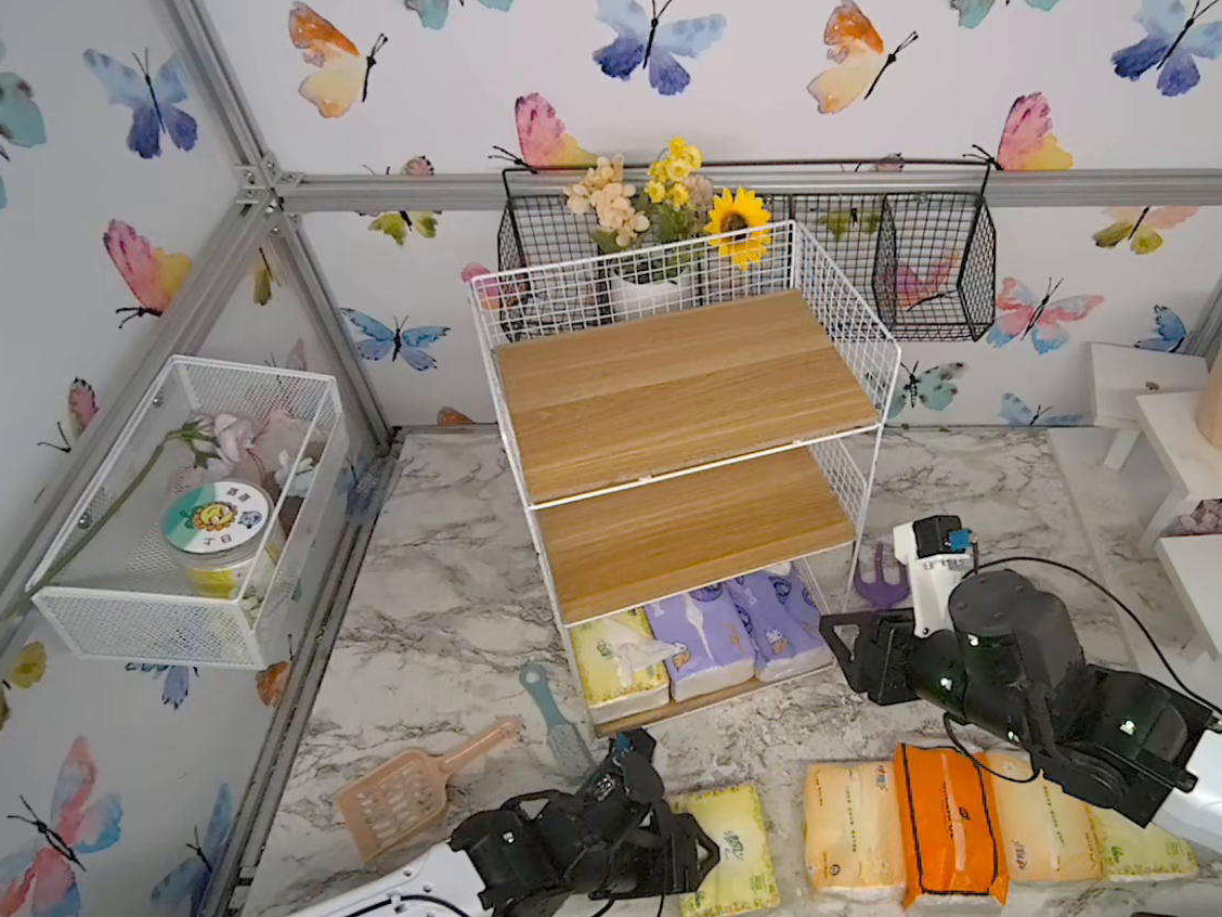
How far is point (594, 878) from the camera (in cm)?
66.7
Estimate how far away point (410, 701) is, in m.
0.963
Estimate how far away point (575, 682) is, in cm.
89.0
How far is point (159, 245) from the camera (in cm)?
80.9
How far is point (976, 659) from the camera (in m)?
0.536
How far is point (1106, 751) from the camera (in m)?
0.492
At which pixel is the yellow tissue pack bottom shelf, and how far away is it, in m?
(621, 657), 0.909 m
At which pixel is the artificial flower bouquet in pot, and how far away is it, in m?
(654, 222), 0.865 m
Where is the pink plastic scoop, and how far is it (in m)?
(406, 797), 0.888 m
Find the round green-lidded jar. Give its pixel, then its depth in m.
(216, 528), 0.659 m
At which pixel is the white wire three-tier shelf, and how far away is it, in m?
(700, 416), 0.669 m
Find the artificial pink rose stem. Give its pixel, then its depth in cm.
(275, 448), 80.0 cm
